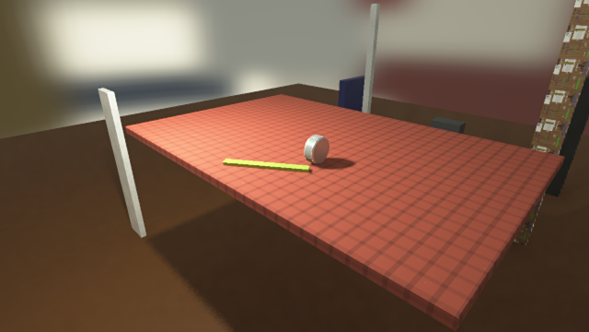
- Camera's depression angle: 24°
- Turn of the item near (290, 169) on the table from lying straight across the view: 12°
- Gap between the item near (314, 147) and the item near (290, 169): 1.8 centimetres
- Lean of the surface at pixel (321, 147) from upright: 0°
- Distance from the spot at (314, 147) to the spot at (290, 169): 9.4 centimetres
